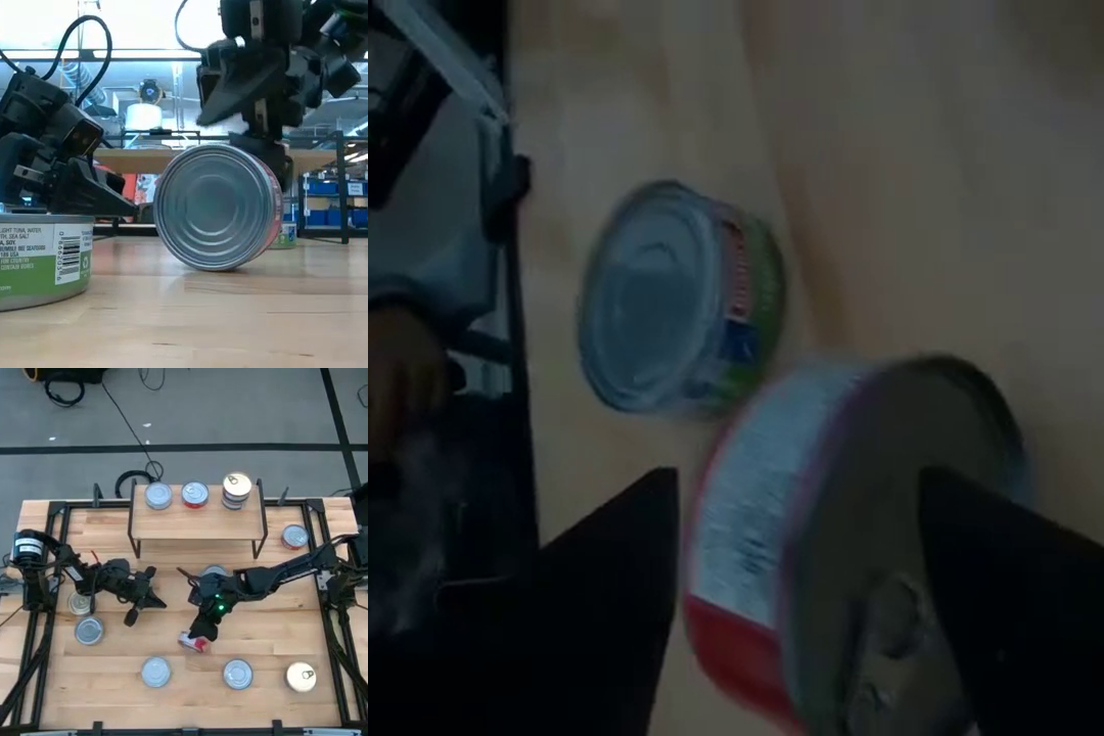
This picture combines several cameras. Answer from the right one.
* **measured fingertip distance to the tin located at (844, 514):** 11 mm
